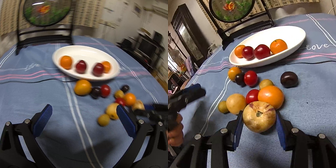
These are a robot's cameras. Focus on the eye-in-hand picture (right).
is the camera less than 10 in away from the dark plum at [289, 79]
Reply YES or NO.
YES

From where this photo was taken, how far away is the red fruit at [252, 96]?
6.0 in

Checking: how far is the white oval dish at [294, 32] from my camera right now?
10.0 in

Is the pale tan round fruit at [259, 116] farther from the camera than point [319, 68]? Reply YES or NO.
NO

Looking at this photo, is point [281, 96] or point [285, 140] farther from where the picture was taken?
point [281, 96]

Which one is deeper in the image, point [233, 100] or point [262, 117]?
point [233, 100]

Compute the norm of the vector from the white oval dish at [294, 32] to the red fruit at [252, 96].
10.4 in

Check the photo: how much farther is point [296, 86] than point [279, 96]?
1.0 in

